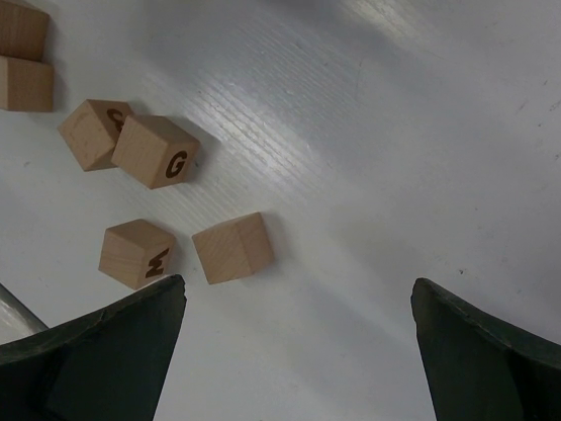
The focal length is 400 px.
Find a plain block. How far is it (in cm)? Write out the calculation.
Pixel: (234, 248)
Edge pixels: (200, 261), (268, 238)
Apparent span = √((268 - 200)² + (261 - 238)²) = 72 px
Physical span ≈ 4.0 cm
Depth = focal length · physical span / apparent span = 400 · 4.0 / 72 = 22.2 cm
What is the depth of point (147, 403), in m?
0.117
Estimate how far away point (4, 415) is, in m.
0.064
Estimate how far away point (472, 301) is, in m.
0.209
